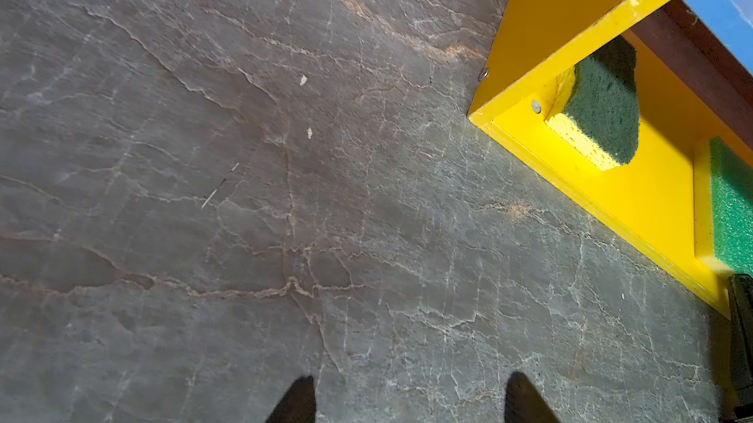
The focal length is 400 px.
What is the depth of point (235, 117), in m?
0.195
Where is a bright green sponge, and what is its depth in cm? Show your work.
Location: (728, 209)
Endpoints: (726, 145), (732, 273)
Span in pixels = √((732 − 726)² + (273 − 145)²) = 128 px
True span ≈ 11.7 cm
Distance = focal length × true span ÷ span in pixels = 400 × 11.7 ÷ 128 = 36.6 cm
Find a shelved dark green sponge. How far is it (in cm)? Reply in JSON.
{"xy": [596, 114], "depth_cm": 28.1}
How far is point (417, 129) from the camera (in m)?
0.247
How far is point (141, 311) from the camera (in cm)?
15.6
